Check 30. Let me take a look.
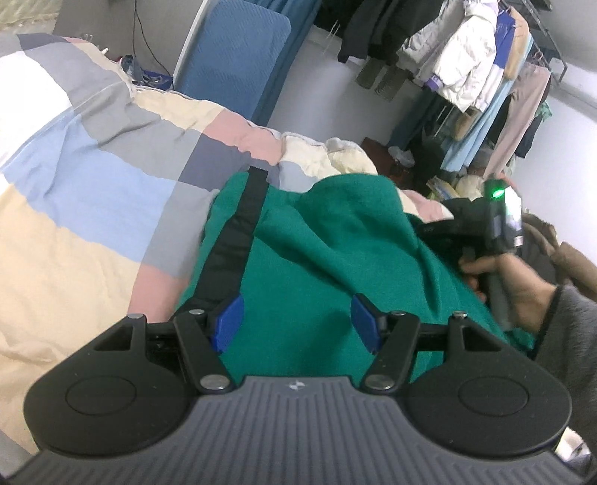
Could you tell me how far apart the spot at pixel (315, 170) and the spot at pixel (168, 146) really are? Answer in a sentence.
A straight line from the spot at pixel (315, 170) to the spot at pixel (168, 146) would be 33.3 centimeters long.
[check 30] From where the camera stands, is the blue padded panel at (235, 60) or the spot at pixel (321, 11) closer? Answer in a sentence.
In the comparison between the blue padded panel at (235, 60) and the spot at pixel (321, 11), the closer to the camera is the blue padded panel at (235, 60).
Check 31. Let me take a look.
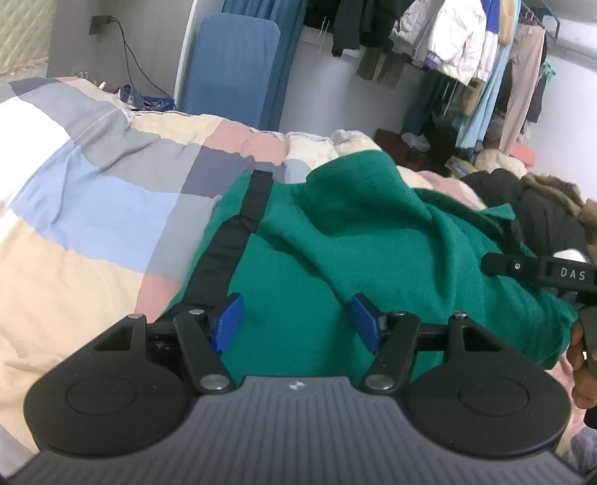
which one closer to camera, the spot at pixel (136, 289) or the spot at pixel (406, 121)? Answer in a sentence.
Of the spot at pixel (136, 289) and the spot at pixel (406, 121), the shallower in depth is the spot at pixel (136, 289).
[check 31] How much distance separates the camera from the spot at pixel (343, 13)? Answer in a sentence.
The picture puts the spot at pixel (343, 13) at a depth of 102.3 centimeters.
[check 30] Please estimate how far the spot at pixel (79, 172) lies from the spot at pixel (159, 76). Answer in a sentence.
Taking depth into account, the spot at pixel (79, 172) and the spot at pixel (159, 76) are 100.8 centimeters apart.
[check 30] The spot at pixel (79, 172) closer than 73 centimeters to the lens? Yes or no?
yes
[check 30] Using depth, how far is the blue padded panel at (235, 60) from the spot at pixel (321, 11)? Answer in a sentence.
The Euclidean distance from the blue padded panel at (235, 60) to the spot at pixel (321, 11) measures 104.2 centimeters.
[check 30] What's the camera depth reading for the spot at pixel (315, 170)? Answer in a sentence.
From where the picture was taken, the spot at pixel (315, 170) is about 63.3 centimeters away.
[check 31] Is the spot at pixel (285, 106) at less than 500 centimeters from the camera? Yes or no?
yes
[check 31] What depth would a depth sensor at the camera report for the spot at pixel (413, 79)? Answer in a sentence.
The spot at pixel (413, 79) appears at a camera distance of 209.9 centimeters.
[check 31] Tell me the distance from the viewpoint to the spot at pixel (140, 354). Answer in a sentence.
Looking through the camera, the spot at pixel (140, 354) is about 6.4 centimeters away.
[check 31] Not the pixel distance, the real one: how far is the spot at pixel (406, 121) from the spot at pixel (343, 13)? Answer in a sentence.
The spot at pixel (406, 121) and the spot at pixel (343, 13) sit about 156.0 centimeters from each other.
